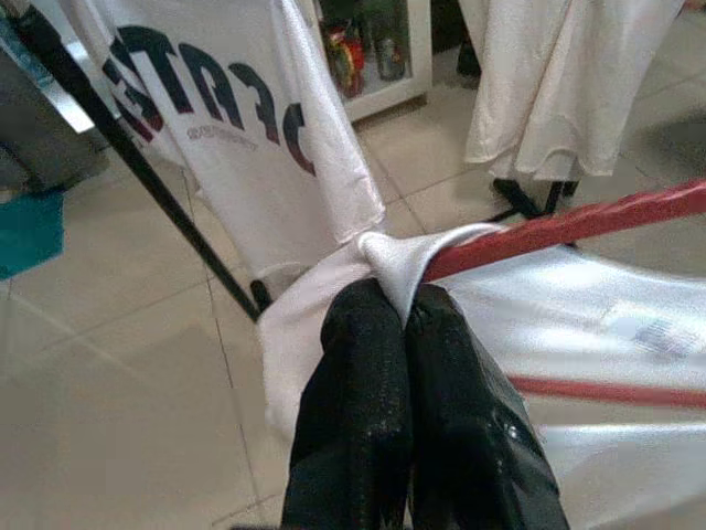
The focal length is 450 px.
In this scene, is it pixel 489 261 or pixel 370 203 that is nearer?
pixel 489 261

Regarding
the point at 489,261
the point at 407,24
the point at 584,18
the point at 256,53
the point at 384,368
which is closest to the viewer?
the point at 384,368

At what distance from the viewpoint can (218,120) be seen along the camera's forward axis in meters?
0.54

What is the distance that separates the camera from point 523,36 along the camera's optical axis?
64.4 cm

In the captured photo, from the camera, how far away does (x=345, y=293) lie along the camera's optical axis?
83mm

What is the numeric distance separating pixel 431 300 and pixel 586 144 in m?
0.80

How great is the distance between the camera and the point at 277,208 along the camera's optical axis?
0.66 meters

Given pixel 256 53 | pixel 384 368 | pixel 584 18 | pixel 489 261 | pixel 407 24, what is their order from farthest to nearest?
pixel 407 24, pixel 584 18, pixel 256 53, pixel 489 261, pixel 384 368

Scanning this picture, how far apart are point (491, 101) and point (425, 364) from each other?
2.528ft

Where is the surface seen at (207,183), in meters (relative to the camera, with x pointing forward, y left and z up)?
(0.628, 0.207, 0.114)

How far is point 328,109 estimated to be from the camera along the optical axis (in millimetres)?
434

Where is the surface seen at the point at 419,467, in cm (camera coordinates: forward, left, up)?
(6.4, -0.9, -2.9)

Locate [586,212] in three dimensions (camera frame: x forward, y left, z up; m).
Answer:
(0.082, -0.042, 0.010)

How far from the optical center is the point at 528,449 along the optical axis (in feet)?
0.20

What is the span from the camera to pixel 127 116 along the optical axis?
1.738ft

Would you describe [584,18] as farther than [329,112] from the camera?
Yes

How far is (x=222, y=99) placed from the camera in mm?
504

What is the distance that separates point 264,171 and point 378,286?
0.55 meters

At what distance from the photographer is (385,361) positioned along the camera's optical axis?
66 mm

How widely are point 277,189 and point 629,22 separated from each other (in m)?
0.51

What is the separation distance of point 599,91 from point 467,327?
2.431 ft

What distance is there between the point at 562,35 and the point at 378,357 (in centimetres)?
70.7

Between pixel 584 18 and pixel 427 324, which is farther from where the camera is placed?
pixel 584 18
